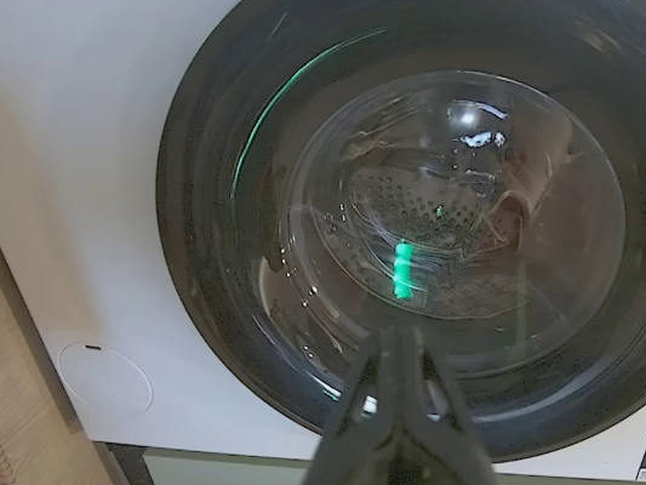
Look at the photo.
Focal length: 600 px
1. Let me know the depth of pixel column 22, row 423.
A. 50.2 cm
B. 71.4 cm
B
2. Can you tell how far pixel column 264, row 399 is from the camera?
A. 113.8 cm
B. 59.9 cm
B
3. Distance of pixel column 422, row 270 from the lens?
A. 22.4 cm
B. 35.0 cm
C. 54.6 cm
C
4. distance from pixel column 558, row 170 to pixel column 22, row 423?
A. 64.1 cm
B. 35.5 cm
A
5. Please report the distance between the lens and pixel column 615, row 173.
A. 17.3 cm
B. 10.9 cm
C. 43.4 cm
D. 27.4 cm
C
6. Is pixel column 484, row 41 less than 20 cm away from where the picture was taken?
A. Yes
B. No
B
